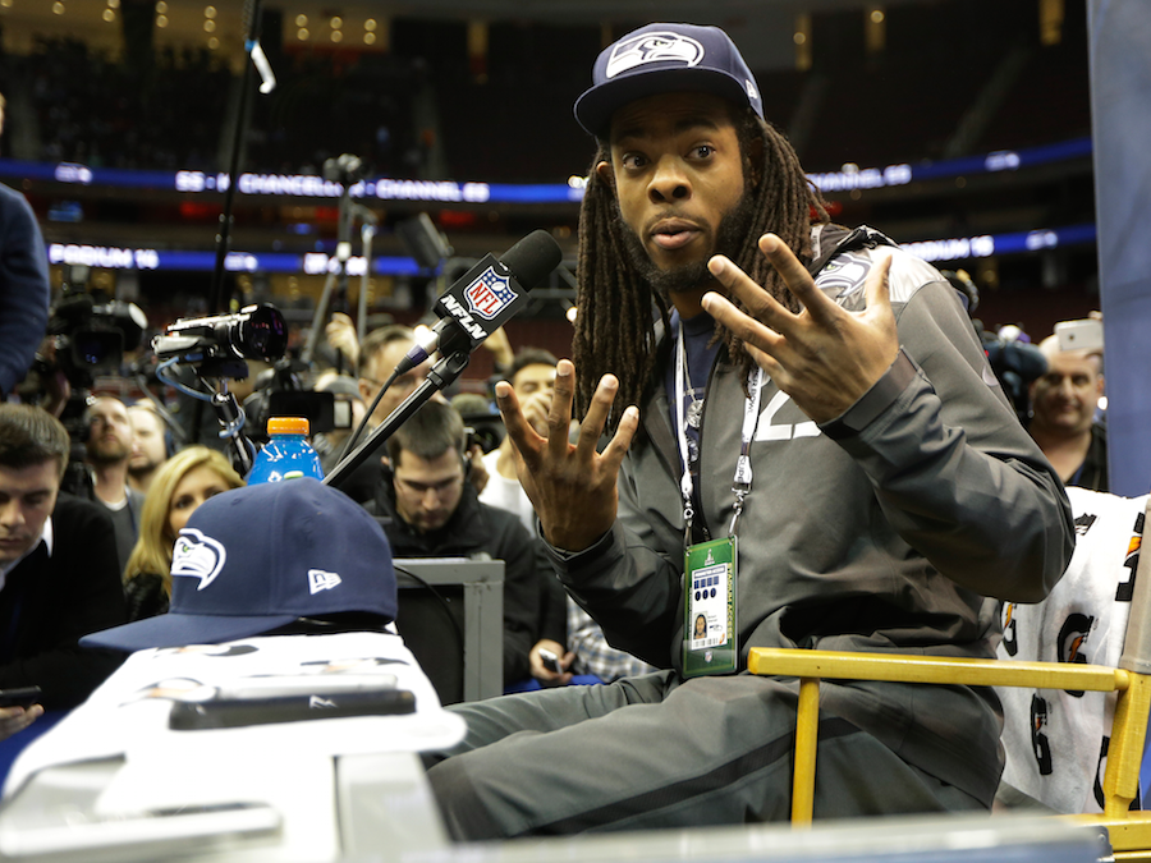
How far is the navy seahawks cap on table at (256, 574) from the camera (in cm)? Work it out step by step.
Edge pixels: (80, 641), (396, 610)
True size ~ 31.7 cm
Size in the image = sqrt((396 - 80)**2 + (641 - 610)**2) = 318 px
Focal length ~ 1070 px
Depth = focal length * true size / size in the image = 1070 * 31.7 / 318 = 106.7 cm
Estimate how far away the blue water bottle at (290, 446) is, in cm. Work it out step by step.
Edge pixels: (246, 477), (324, 477)
True size ~ 14.5 cm
Size in the image = 324 - 246 = 78 px
Depth = focal length * true size / size in the image = 1070 * 14.5 / 78 = 198.9 cm
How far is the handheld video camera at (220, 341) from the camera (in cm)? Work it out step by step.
Edge pixels: (156, 356), (288, 327)
True size ~ 23.2 cm
Size in the image = sqrt((288 - 156)**2 + (356 - 327)**2) = 135 px
Depth = focal length * true size / size in the image = 1070 * 23.2 / 135 = 183.9 cm
